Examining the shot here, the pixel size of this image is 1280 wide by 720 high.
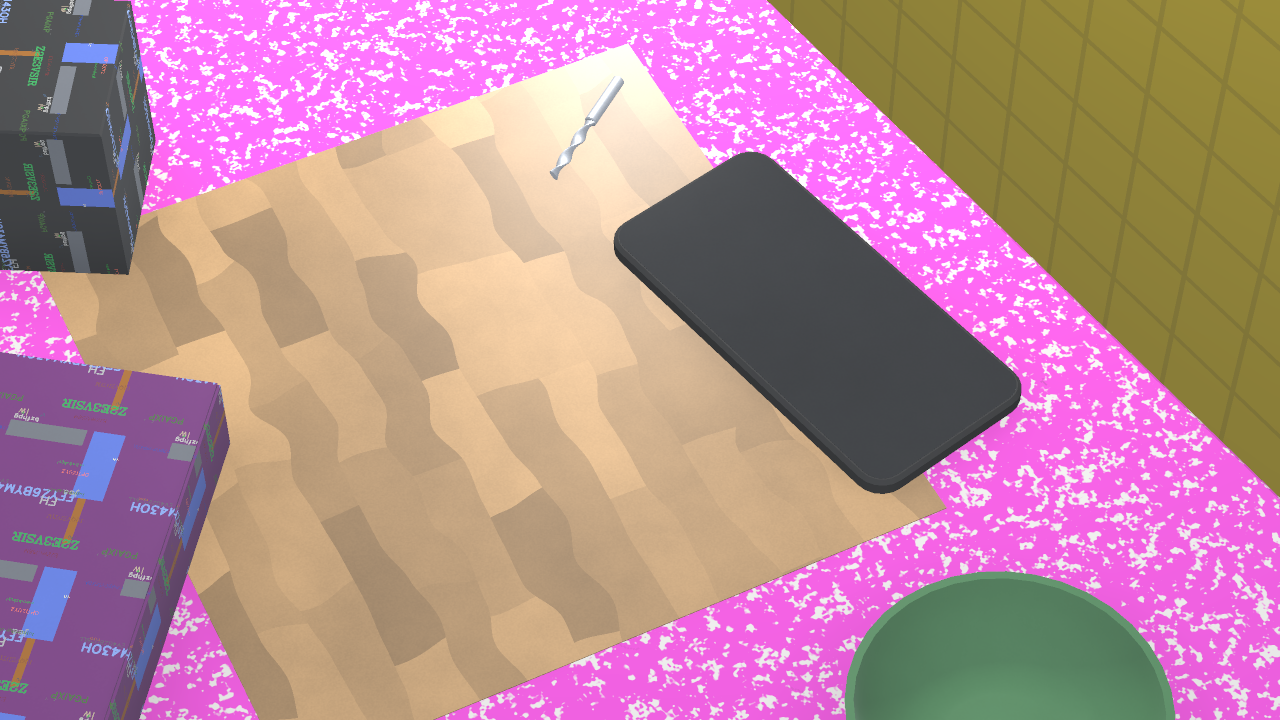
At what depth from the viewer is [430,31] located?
1.261 meters

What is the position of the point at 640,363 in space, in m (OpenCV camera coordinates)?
(0.000, 0.001, 1.152)

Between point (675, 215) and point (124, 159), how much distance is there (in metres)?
0.208

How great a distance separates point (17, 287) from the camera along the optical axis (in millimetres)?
1176

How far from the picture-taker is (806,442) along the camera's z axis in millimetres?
1129

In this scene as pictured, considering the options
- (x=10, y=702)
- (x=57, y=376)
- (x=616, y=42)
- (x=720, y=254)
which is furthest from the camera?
(x=616, y=42)

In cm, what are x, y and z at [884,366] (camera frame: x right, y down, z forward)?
(9.0, 0.2, 114.1)

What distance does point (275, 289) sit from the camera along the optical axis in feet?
3.854

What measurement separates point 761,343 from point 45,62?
0.282 metres

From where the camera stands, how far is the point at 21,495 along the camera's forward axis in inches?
42.17

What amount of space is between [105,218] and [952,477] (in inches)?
12.85

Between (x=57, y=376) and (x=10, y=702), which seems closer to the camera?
(x=10, y=702)

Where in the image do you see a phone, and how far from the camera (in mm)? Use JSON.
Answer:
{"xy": [818, 321], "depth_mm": 1154}

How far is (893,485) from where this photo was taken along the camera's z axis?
3.643ft

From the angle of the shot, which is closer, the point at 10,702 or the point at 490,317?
the point at 10,702

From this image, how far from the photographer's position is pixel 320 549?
1.100 m

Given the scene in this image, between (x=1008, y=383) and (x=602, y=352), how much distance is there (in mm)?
150

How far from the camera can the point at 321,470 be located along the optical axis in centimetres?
112.1
